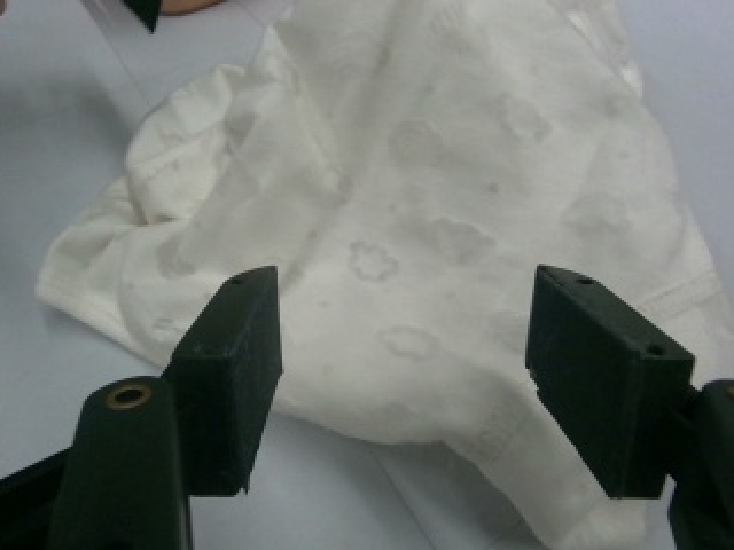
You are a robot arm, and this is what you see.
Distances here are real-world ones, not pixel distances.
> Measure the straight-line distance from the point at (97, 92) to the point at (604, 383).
Looks like 0.317 meters.
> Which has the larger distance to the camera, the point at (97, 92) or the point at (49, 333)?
My answer is the point at (97, 92).
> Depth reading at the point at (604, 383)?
0.077 meters from the camera.
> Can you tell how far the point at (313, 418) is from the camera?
About 0.158 meters from the camera.
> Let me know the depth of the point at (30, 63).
About 0.315 meters.
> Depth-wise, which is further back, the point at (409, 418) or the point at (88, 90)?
The point at (88, 90) is more distant.
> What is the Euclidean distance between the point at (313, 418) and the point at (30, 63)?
Best guess: 0.313 meters.
